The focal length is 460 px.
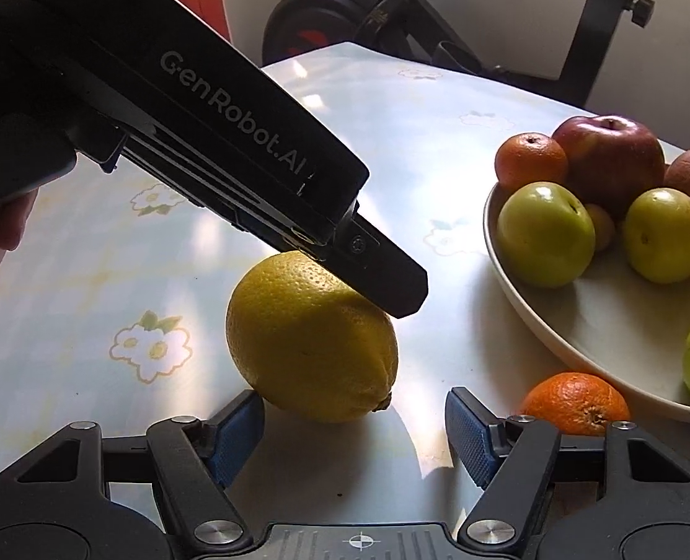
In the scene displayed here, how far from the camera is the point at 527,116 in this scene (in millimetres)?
369

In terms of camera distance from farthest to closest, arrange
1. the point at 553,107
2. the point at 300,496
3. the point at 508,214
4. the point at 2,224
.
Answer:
the point at 553,107 → the point at 508,214 → the point at 300,496 → the point at 2,224

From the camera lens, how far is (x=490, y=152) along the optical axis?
319mm

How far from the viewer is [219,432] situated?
3.82 inches

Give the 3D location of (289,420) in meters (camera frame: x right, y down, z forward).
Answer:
(-0.021, 0.054, 0.172)

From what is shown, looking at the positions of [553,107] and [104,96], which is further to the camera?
[553,107]

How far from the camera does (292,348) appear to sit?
0.12 metres

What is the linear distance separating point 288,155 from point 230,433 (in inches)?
2.55

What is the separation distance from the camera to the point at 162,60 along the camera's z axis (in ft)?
0.22

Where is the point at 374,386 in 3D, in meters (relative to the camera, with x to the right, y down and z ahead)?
(0.008, 0.029, 0.124)

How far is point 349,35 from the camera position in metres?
0.91

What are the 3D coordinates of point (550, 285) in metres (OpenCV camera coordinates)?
(0.091, 0.002, 0.192)

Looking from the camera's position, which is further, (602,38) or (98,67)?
(602,38)

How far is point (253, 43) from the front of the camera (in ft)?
3.95

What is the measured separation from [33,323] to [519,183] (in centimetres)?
27.5

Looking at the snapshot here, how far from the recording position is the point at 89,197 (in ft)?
1.06

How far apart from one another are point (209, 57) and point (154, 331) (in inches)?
6.76

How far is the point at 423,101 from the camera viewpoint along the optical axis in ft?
1.30

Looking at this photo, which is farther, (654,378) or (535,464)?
(654,378)

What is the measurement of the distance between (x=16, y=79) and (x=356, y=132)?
293mm

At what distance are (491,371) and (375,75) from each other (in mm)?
378

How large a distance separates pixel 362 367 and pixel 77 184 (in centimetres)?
33.8

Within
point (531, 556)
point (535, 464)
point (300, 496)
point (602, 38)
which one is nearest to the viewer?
point (531, 556)
